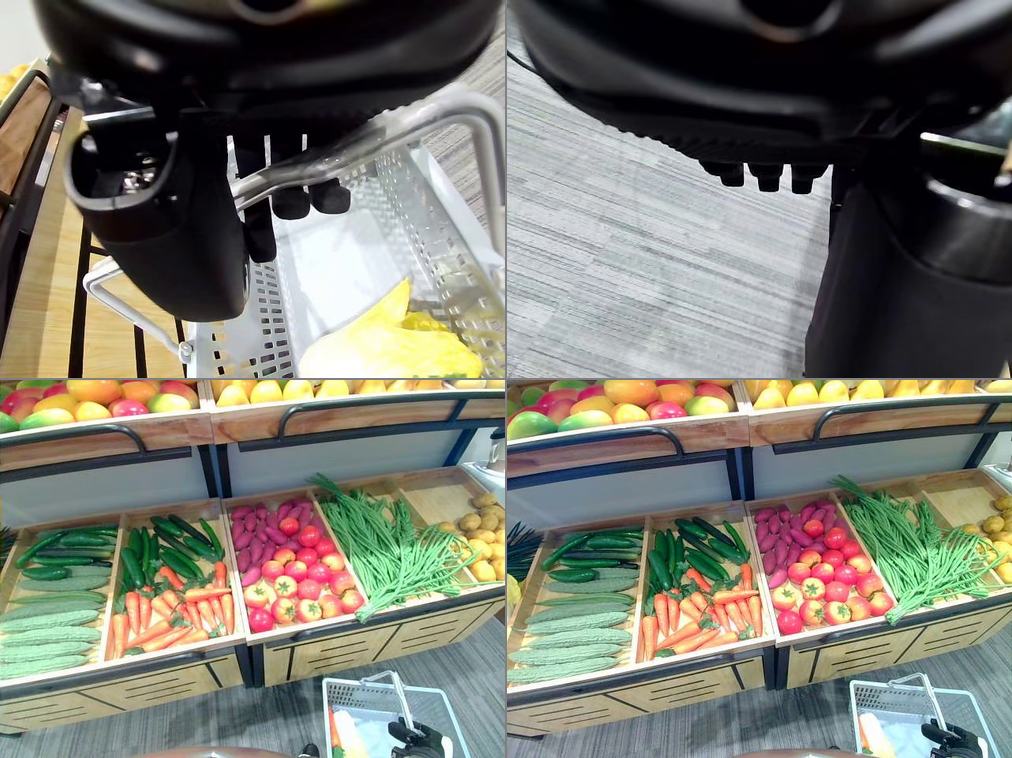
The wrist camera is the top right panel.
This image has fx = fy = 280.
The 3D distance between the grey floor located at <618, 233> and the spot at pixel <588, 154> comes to 0.253 meters.
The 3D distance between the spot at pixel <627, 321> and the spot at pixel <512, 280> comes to 0.233 meters.
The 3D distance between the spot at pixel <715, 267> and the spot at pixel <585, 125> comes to 0.545 meters.
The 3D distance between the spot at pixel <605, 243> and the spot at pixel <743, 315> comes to 0.342 meters.
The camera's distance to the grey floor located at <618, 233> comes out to 0.676 meters.
